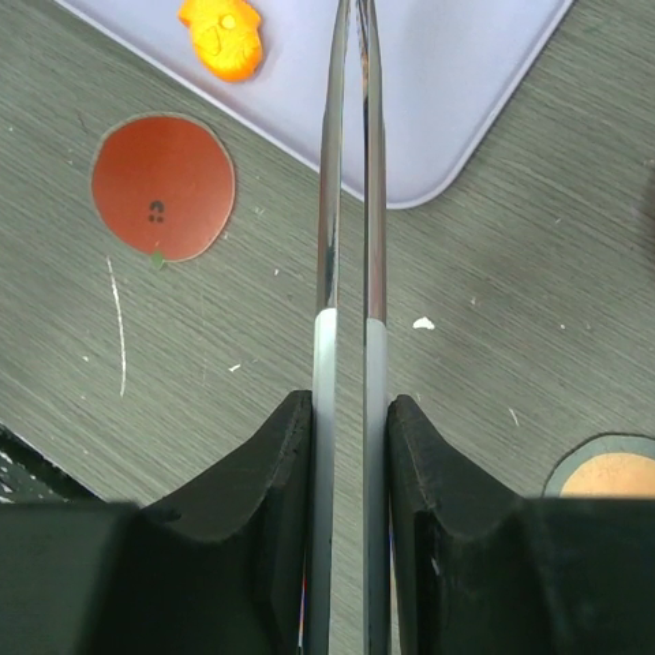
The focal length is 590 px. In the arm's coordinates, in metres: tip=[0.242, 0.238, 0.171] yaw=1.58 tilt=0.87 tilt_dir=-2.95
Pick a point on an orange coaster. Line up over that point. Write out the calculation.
Orange coaster: pixel (164, 169)
Going straight down, the gripper lands at: (417, 362)
Offset right in the image ≈ -0.139 m
Offset up in the image ≈ 0.105 m
Image right, in the arm's axes = (cos(yaw), sin(yaw)) = (cos(1.58), sin(1.58)) = (-0.009, 1.000)
Image up, in the arm's axes = (-sin(yaw), cos(yaw)) = (-1.000, -0.009)
Move = offset right × image right + offset up × image up = -0.139 × (-0.009, 1.000) + 0.105 × (-1.000, -0.009) = (-0.104, -0.140) m
Target = tip + move = (0.242, 0.238) + (-0.104, -0.140) = (0.138, 0.098) m
Distance to move = √((-0.104)² + (-0.140)²) = 0.174 m
Lined up to begin with (within 0.02 m)? 0.174 ≥ 0.02, so no
